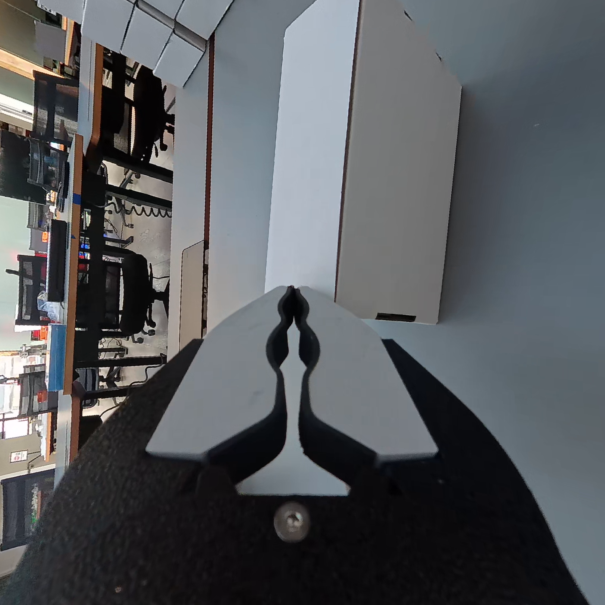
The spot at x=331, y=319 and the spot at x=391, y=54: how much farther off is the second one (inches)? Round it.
2 inches
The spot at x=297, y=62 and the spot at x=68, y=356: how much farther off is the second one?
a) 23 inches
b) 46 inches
b
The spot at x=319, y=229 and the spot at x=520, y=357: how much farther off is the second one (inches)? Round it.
1 inch
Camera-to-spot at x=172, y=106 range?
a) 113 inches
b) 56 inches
a
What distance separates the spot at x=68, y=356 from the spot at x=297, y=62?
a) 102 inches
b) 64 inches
b
